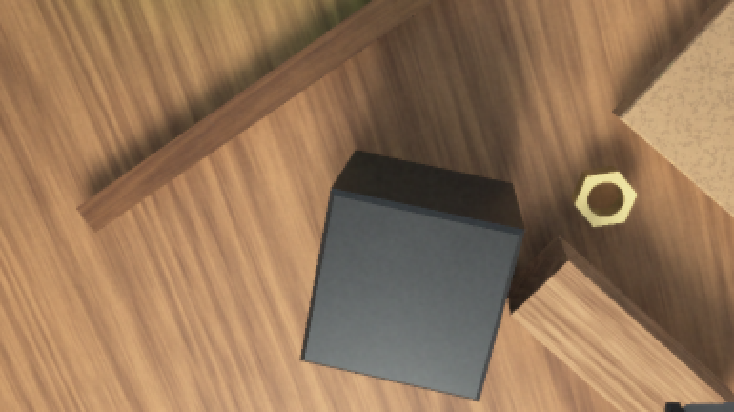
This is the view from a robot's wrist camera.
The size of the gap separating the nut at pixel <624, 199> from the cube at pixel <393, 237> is 1.5 cm.
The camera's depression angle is 73°.
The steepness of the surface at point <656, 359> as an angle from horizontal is 1°.
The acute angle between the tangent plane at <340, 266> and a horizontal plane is 0°.
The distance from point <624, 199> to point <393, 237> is 6.3 cm.
